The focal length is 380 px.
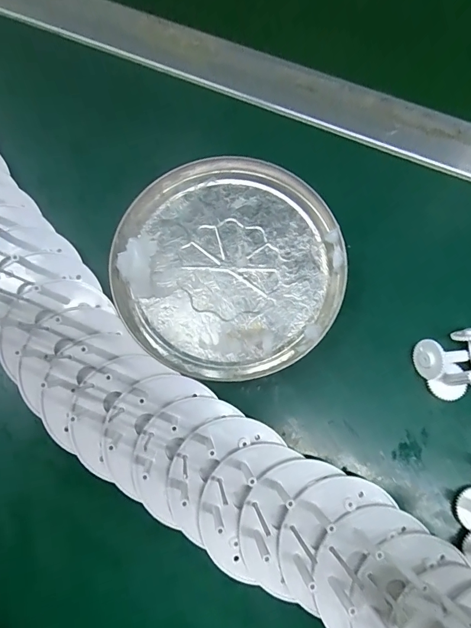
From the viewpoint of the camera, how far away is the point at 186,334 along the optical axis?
0.697 ft

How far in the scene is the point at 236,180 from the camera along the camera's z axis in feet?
0.759

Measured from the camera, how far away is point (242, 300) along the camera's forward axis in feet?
0.713

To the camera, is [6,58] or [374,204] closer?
[374,204]

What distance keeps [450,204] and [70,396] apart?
0.260 meters

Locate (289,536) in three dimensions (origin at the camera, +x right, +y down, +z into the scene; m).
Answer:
(0.025, 0.104, 0.179)

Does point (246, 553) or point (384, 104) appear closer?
point (246, 553)

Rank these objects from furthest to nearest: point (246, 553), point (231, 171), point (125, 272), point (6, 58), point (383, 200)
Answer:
point (6, 58), point (383, 200), point (231, 171), point (125, 272), point (246, 553)

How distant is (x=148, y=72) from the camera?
0.264 meters

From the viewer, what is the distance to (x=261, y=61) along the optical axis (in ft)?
0.811

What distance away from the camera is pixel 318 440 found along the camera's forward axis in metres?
0.197

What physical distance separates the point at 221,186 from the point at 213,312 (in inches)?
3.03

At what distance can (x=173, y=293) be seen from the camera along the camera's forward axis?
219 mm

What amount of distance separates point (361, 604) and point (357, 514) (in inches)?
1.45

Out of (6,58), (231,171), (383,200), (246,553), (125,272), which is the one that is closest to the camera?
(246,553)

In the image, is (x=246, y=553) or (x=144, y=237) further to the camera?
(x=144, y=237)

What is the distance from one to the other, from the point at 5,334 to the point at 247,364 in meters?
0.129

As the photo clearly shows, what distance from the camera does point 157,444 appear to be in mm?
190

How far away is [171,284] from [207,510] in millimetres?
118

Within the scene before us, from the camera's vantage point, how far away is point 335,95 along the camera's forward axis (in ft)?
0.801

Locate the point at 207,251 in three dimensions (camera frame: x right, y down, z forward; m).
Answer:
(-0.016, -0.036, 0.224)

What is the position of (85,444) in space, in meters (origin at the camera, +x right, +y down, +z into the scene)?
(-0.075, 0.065, 0.192)

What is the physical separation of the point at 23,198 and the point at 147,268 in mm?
86
